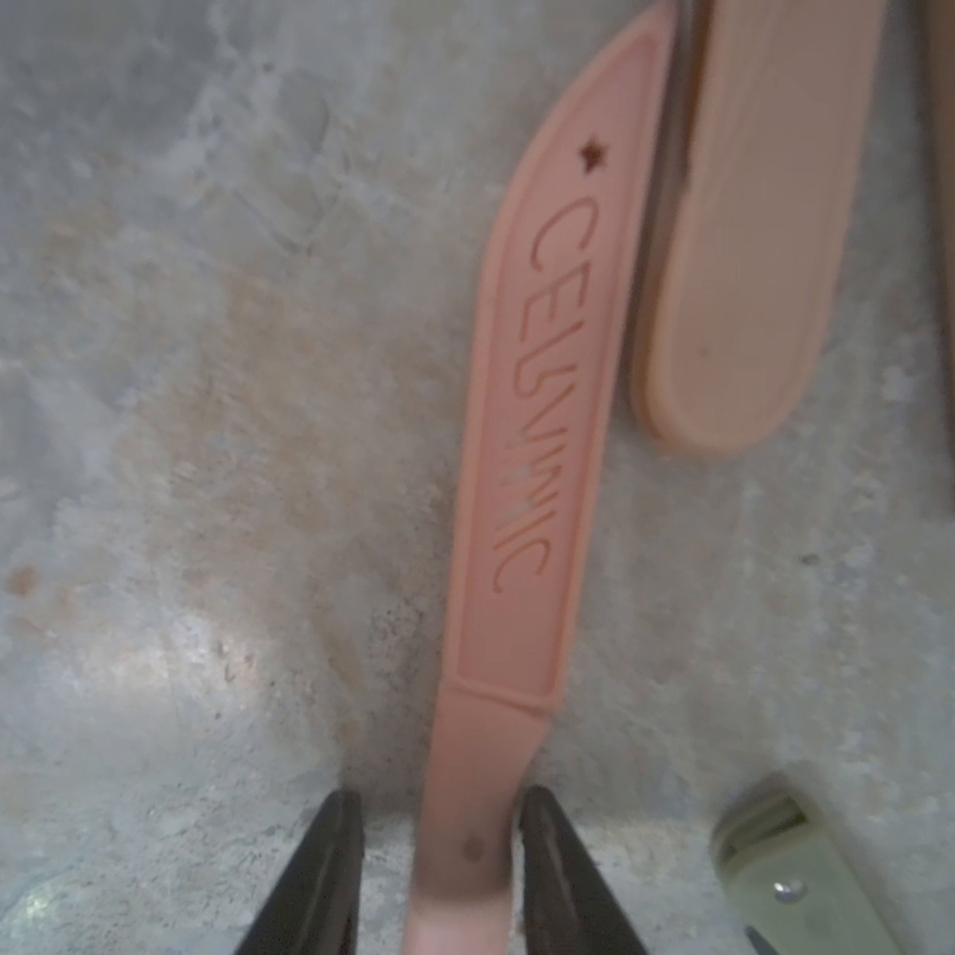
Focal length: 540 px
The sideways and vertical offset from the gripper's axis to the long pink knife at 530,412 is 0.5 inches to the right and 2.6 inches up.
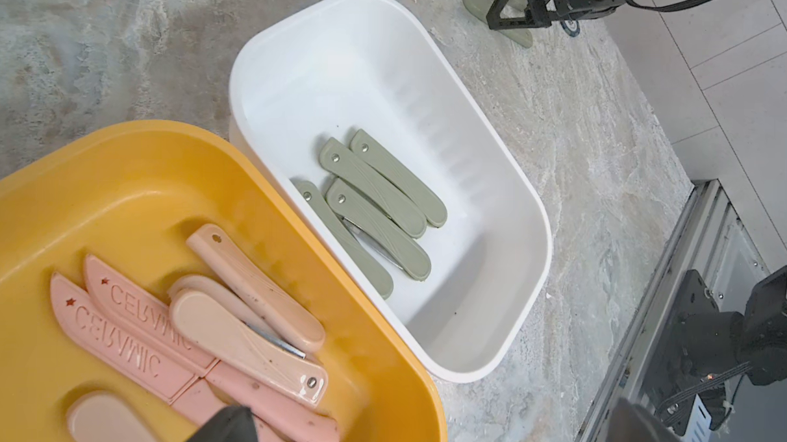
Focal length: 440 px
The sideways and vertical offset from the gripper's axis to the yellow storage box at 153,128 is 5.2 inches to the left and 0.4 inches up.
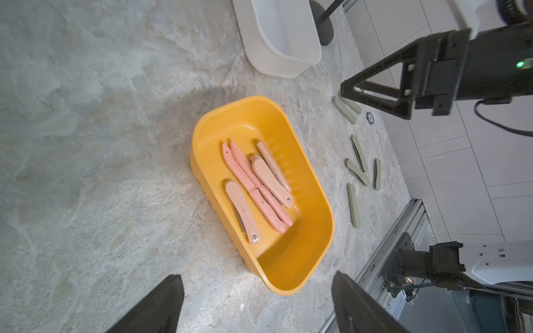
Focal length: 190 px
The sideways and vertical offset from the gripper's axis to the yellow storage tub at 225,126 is 2.1 inches to the left and 0.7 inches up.
